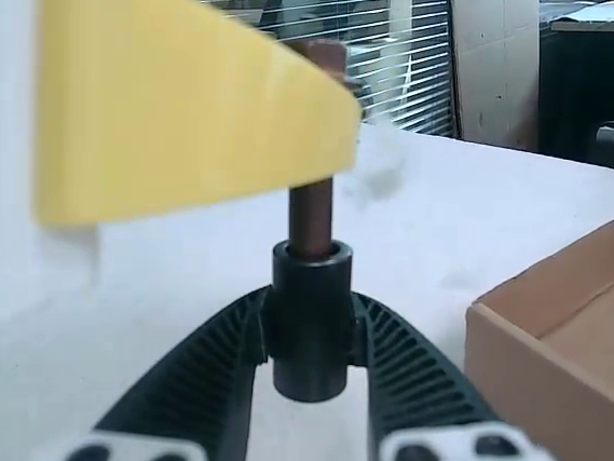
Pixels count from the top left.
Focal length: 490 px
Given the spot at pixel [409, 315] and the black sleeve @ [312, 335], return the one farther from the camera. Tell me briefly.
Answer: The spot at pixel [409, 315] is the farther one.
Give me the depth of the spot at pixel [507, 441]. Round it. Tell me briefly.
Answer: Its depth is about 3in.
Guess how far the spot at pixel [309, 351] is from the lens. Round it. Tell me briefly.
Answer: 5in, roughly.
depth check: the spot at pixel [202, 369] beyond the spot at pixel [229, 260]?
Answer: no
